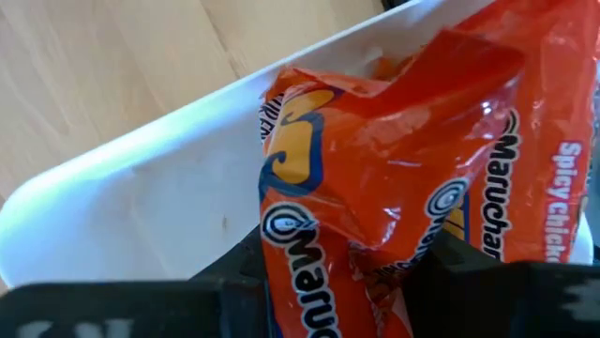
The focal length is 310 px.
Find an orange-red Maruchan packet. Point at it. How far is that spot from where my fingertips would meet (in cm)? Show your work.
Where the fingertips would meet: at (330, 221), depth: about 10.9 cm
Orange-red Maruchan packet: at (380, 145), depth: about 5.9 cm
Ahead = object depth - fingertip depth = 5.9 - 10.9 = -5.0 cm
Right of the fingertips: about 0.5 cm
Down from the fingertips: about -2.3 cm
Distance = sqrt(ahead^2 + right^2 + down^2) = sqrt((-5.0)^2 + 0.5^2 + (-2.3)^2) = 5.5 cm
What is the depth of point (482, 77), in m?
0.057
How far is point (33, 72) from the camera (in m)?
0.155
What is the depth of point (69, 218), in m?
0.160
